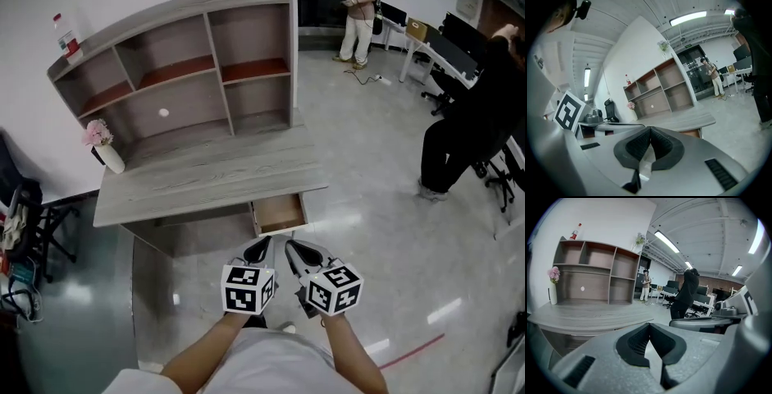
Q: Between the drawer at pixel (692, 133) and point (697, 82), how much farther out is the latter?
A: Depth difference is 84.9 inches.
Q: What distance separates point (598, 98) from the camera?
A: Roughly 92.8 inches.
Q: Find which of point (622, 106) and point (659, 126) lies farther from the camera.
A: Point (622, 106), I'd say.
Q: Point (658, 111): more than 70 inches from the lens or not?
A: no
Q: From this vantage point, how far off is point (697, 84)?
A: It's roughly 96.7 inches from the lens.
